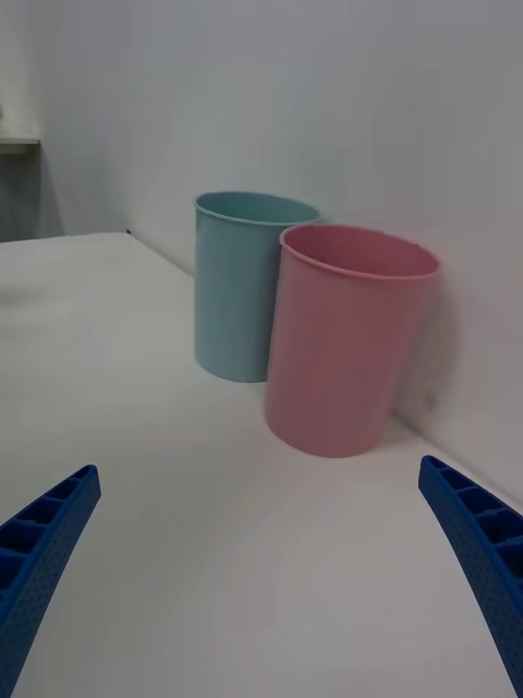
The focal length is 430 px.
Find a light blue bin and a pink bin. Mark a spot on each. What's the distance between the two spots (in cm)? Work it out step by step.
Light blue bin: pixel (242, 286), depth ≈ 51.3 cm
Pink bin: pixel (347, 339), depth ≈ 40.4 cm
Difference in the image plane ≈ 12.2 cm
Depth difference = 51.3 − 40.4 = 10.9 cm
Distance = √(difference in the image plane² + depth difference²) = √(12.2² + 10.9²) = 16.4 cm
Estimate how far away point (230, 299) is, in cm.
52.7
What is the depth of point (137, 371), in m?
0.585
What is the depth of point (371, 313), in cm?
38.6
